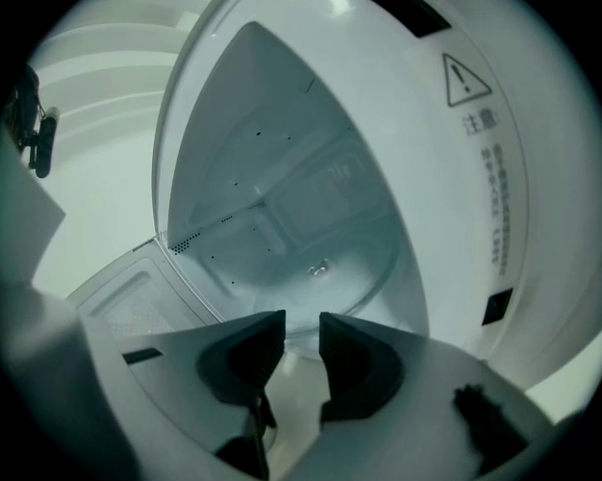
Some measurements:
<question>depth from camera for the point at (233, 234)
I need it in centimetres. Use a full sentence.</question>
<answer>The distance between the lens and the point at (233, 234) is 30.0 cm.</answer>
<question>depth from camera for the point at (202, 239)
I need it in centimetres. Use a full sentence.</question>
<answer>The distance between the lens and the point at (202, 239) is 23.8 cm.</answer>
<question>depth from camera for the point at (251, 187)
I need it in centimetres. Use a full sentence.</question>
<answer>The distance between the lens and the point at (251, 187) is 27.4 cm.</answer>
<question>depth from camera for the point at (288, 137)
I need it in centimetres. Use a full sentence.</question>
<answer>The distance between the lens and the point at (288, 137) is 18.1 cm.</answer>
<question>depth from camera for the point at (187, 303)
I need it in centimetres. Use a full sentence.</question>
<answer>The distance between the lens and the point at (187, 303) is 18.7 cm.</answer>
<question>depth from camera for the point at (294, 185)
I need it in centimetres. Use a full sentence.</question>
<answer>The distance between the lens and the point at (294, 185) is 32.2 cm.</answer>
